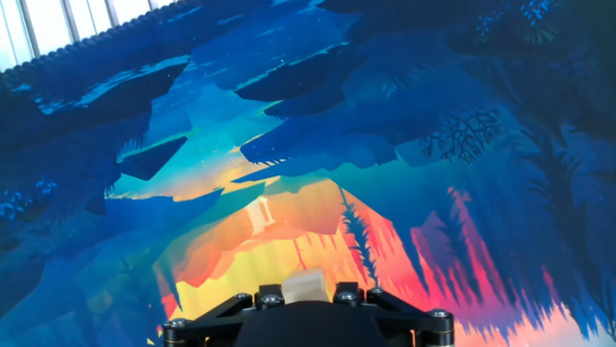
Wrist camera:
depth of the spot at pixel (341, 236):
16 inches
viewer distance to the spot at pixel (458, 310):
16 inches
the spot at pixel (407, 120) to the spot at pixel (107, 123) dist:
11 inches
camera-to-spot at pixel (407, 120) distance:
16 inches
